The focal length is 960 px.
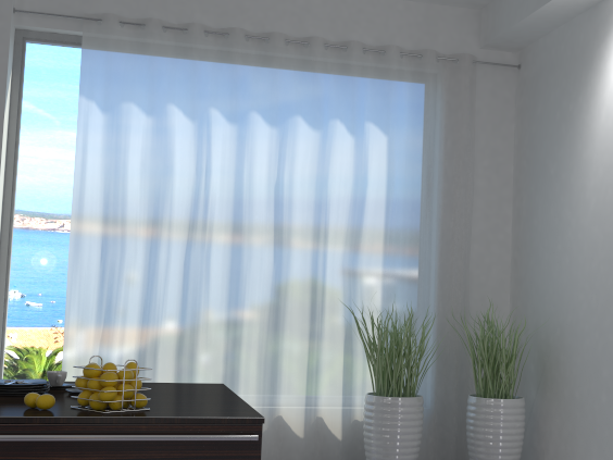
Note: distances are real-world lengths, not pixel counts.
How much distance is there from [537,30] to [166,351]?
11.1 ft

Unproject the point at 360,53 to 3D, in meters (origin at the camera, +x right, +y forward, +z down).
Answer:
(0.39, 6.92, -1.27)

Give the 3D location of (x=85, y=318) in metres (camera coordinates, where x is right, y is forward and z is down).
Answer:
(-1.44, 6.47, 0.58)

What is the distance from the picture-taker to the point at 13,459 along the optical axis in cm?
308

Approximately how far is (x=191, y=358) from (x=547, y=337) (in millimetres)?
2415

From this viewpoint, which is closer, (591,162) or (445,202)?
(591,162)

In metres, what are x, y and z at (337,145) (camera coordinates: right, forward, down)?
(0.22, 6.90, -0.61)

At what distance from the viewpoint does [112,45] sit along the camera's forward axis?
21.6 ft

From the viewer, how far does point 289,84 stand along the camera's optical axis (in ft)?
22.5

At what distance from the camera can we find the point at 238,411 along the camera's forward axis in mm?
3387

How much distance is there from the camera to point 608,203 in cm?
572

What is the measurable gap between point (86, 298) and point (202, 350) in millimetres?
839

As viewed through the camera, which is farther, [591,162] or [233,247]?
[233,247]

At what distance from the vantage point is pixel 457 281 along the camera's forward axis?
6959 mm

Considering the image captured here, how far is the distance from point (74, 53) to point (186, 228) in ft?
4.73

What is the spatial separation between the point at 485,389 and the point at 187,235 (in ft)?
7.39

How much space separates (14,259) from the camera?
21.7 feet

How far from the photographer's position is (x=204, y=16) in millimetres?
6830

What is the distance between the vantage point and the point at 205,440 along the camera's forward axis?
3.15 m

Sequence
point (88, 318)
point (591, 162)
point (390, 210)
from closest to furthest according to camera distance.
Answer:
point (591, 162), point (88, 318), point (390, 210)

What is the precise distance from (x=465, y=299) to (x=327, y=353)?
1096 millimetres

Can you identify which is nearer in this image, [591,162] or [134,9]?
[591,162]

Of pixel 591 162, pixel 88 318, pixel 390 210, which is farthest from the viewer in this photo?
pixel 390 210
